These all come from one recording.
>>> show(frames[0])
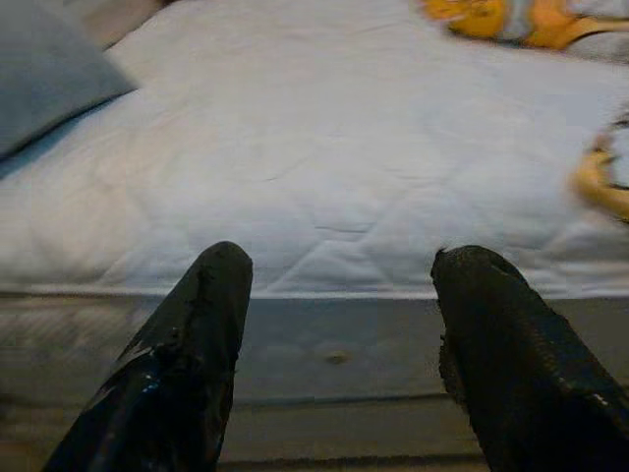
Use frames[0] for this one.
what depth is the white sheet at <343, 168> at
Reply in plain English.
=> The white sheet at <343, 168> has a depth from the camera of 46.4 cm.
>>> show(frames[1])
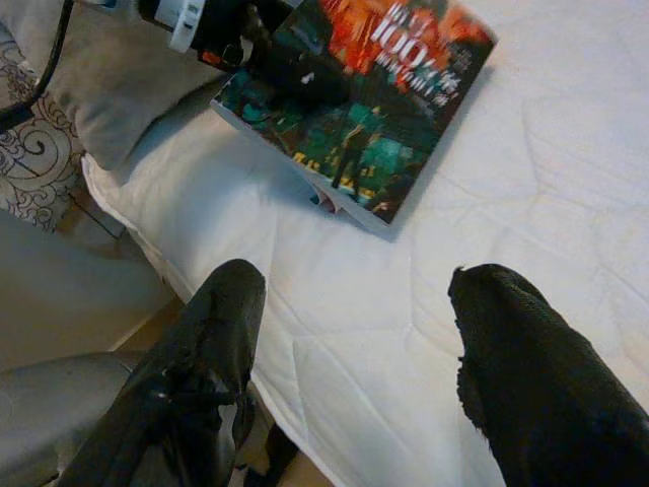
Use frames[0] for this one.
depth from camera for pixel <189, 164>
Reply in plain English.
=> The distance between the lens and pixel <189, 164> is 48.8 cm.
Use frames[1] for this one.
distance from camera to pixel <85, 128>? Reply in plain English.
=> Seen from the camera, pixel <85, 128> lies at a depth of 35.7 cm.
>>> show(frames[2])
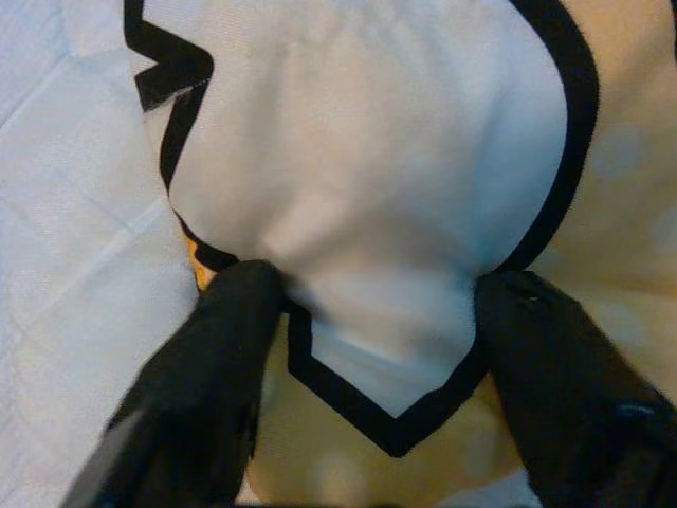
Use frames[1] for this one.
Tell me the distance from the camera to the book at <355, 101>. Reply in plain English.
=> Seen from the camera, the book at <355, 101> lies at a depth of 27.4 cm.
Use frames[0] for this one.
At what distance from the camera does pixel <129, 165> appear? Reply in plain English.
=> Looking through the camera, pixel <129, 165> is about 49.4 cm away.
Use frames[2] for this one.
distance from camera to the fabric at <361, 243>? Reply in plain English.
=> The camera is separated from the fabric at <361, 243> by 8.5 cm.
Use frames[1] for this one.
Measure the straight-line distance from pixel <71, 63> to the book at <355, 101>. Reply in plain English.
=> Pixel <71, 63> and the book at <355, 101> sit about 23.7 cm from each other.
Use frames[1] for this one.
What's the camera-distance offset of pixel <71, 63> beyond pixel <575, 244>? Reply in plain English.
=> Behind pixel <575, 244>, at a greater camera distance, sits pixel <71, 63>, by 9.4 cm.
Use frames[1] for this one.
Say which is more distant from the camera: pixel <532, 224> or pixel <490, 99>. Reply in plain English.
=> Of pixel <532, 224> and pixel <490, 99>, the one sitting further away is pixel <490, 99>.
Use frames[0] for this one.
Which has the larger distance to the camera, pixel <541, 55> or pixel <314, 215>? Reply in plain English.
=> Seen from the camera, of pixel <541, 55> and pixel <314, 215> the further one is pixel <541, 55>.
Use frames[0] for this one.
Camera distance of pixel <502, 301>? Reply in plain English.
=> From the look of it, pixel <502, 301> is 7.2 cm from the camera.
